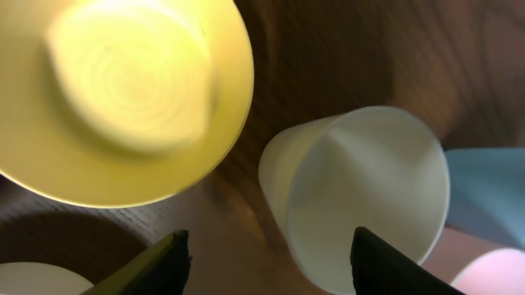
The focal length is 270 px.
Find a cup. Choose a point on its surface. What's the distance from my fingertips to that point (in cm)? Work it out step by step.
Where the fingertips would meet: at (262, 242), depth ≈ 9.5 cm
Cup: at (316, 179), depth ≈ 18.8 cm
Ahead = object depth - fingertip depth = 18.8 - 9.5 = 9.3 cm
Right of the fingertips ≈ 3.7 cm
Down from the fingertips ≈ -1.2 cm
Straight-line distance = √(ahead² + right² + down²) = √(9.3² + 3.7² + (-1.2)²) = 10.1 cm
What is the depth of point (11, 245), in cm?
14.7
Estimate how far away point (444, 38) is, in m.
0.20
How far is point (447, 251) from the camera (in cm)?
13.7
